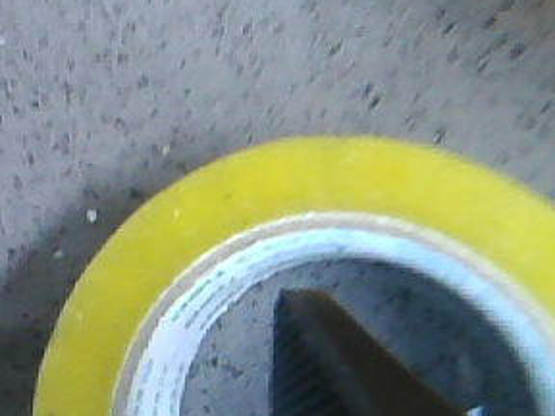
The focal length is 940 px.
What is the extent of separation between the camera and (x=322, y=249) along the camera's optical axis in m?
0.199

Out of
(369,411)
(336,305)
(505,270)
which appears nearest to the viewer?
(369,411)

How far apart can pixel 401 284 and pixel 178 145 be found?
0.064 m

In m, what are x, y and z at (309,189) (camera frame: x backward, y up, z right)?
(-0.196, 0.004, 0.006)

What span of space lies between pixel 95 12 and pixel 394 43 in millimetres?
79

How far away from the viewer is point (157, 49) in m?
0.243

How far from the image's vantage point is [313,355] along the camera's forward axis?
106 millimetres

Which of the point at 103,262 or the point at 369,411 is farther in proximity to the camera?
the point at 103,262

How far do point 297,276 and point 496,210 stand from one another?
5.3 centimetres

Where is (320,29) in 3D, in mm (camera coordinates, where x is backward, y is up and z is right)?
(-237, 45, 11)

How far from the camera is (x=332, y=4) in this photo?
23.8 cm

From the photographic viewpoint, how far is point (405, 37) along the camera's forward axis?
0.766ft

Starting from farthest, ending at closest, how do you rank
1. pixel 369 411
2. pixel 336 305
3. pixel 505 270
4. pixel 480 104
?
pixel 480 104 > pixel 505 270 > pixel 336 305 > pixel 369 411

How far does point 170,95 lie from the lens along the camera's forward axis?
0.241m

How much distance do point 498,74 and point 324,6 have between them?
1.75 inches

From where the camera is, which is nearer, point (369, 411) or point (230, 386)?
point (369, 411)

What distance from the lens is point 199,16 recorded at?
0.243m

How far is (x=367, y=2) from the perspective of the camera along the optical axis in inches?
9.31

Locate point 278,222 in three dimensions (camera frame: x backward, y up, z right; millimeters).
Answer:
(-196, -3, 0)

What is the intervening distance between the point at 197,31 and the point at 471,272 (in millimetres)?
95

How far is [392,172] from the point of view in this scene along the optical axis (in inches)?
7.64

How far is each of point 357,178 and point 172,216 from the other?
0.039m

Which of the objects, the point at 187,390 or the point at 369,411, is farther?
the point at 187,390
